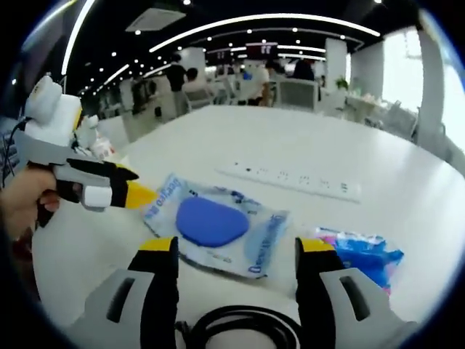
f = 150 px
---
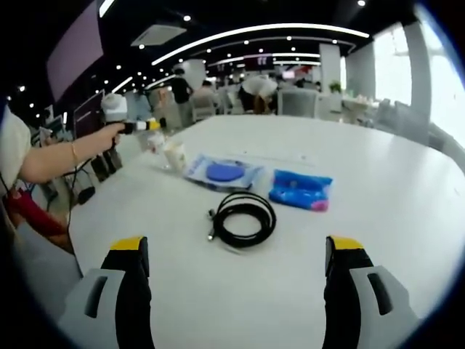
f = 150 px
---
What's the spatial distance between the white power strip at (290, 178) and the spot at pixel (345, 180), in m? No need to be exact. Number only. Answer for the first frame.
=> 0.12
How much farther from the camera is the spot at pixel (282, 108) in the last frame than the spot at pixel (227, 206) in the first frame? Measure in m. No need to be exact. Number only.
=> 1.55
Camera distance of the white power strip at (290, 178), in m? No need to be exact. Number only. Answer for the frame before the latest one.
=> 0.27
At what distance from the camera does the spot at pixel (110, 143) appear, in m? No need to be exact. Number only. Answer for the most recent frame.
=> 0.28
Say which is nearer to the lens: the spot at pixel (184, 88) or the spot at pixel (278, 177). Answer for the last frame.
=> spot at pixel (278, 177)
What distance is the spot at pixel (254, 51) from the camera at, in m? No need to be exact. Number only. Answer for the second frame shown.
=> 4.35
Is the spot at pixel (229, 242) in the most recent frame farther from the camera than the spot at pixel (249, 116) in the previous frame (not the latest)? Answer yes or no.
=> no
